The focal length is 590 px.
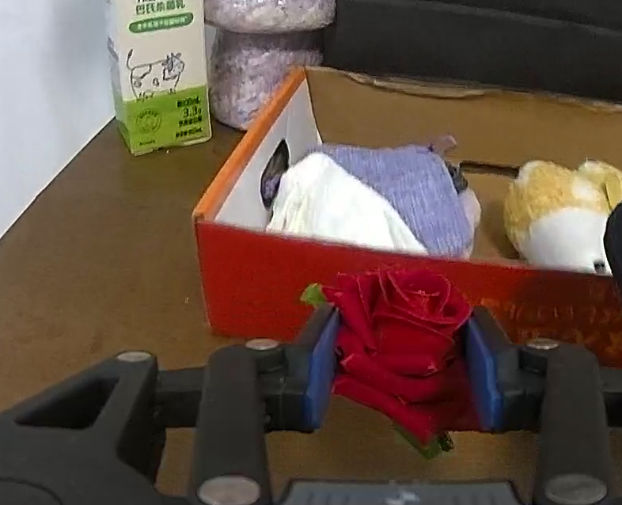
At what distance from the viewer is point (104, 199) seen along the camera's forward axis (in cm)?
40.8

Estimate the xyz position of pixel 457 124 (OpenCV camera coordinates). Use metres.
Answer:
(0.111, -0.097, 0.434)

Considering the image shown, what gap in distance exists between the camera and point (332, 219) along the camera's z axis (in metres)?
0.310

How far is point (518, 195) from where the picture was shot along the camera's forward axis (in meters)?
0.333

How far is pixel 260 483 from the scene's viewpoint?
0.067 meters

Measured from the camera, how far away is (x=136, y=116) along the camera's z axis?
44.3 cm

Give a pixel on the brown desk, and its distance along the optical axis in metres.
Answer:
(75, 248), 0.358 metres

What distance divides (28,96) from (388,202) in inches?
20.58

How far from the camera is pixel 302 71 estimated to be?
0.427m

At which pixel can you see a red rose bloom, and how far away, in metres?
(399, 336), 0.139 metres

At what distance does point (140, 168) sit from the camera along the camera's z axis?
0.444 meters

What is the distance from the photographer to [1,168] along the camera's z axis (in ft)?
2.319

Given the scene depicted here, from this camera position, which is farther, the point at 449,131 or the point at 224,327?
the point at 449,131

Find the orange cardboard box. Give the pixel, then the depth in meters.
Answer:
(269, 283), 0.269 meters

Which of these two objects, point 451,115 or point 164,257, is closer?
point 164,257

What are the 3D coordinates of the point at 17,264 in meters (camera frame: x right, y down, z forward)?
(-0.188, 0.013, 0.343)

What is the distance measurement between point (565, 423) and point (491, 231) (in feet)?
1.046

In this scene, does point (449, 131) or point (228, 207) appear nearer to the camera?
point (228, 207)

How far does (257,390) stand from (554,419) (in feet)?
0.146

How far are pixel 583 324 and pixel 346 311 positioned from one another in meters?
0.158
